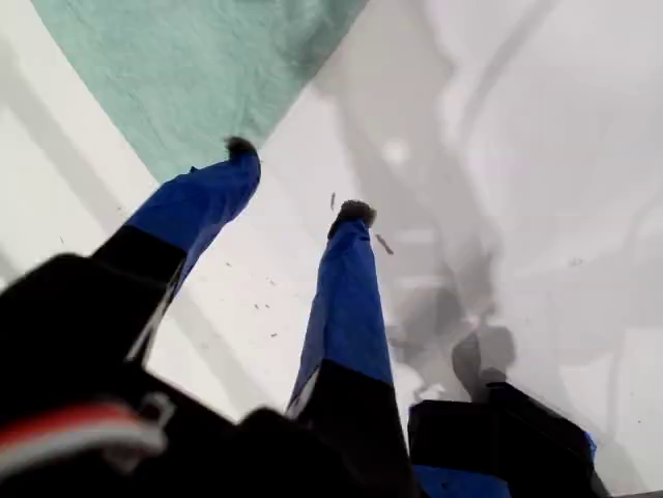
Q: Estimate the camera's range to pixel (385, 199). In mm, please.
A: 289 mm
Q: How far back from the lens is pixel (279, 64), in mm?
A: 271 mm
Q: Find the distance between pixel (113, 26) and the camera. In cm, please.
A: 29.3 cm
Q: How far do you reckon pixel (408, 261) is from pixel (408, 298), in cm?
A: 2.6 cm
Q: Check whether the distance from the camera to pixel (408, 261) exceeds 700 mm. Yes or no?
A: No
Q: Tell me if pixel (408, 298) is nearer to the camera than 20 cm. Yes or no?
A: No
